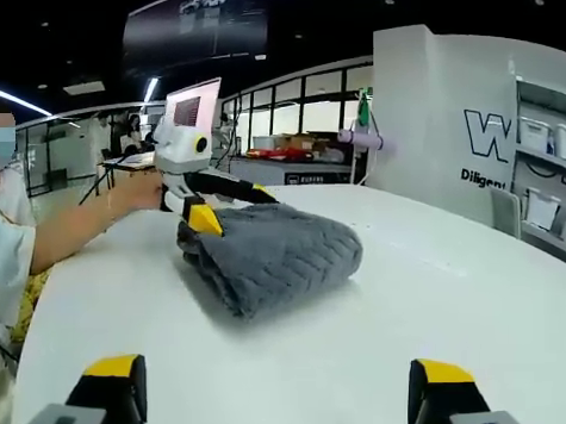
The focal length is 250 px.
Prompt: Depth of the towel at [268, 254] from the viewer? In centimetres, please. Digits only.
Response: 24.3

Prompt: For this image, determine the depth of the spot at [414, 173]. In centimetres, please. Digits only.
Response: 241.9

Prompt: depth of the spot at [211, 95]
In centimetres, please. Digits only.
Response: 69.1

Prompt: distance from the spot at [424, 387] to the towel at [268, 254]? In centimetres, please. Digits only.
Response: 19.1

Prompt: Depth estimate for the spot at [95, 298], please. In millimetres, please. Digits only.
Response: 222

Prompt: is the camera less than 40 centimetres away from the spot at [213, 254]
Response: Yes

